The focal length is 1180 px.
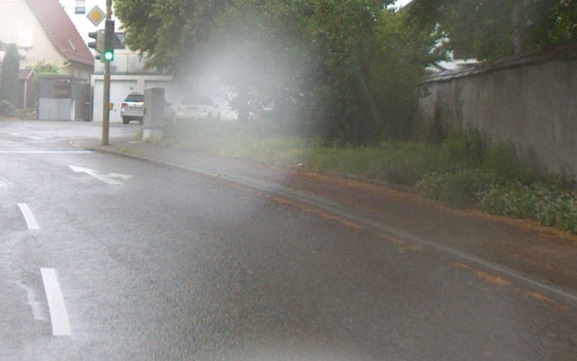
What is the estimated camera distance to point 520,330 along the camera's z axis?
25.9 feet

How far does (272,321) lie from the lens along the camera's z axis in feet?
26.5

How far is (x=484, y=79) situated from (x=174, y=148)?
310 inches

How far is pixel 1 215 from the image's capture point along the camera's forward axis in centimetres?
1398

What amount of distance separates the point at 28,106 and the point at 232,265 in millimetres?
52580

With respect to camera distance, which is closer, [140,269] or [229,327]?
[229,327]

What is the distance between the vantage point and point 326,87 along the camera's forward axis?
2573 cm

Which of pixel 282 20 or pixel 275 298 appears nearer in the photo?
pixel 275 298

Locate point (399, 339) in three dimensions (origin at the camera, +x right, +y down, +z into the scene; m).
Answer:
(0.69, 0.94, 7.52)

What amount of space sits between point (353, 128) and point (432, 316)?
17894mm

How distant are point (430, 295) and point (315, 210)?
615 cm

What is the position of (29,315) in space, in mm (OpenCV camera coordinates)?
(-1773, 881, 8025)

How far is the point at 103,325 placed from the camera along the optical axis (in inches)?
306

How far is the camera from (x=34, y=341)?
23.8 feet

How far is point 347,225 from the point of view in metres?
13.5

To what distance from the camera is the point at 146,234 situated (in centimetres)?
1247

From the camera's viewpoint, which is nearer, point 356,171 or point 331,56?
point 356,171

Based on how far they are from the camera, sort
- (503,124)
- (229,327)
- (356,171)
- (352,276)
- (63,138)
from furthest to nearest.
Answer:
(63,138) → (503,124) → (356,171) → (352,276) → (229,327)

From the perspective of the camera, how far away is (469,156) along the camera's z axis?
65.5 ft

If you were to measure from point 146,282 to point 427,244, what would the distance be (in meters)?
3.52

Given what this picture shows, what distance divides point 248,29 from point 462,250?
775 inches

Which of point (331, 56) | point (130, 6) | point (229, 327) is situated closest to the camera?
point (229, 327)

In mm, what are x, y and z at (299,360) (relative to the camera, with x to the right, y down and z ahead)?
(55, 988, 6924)
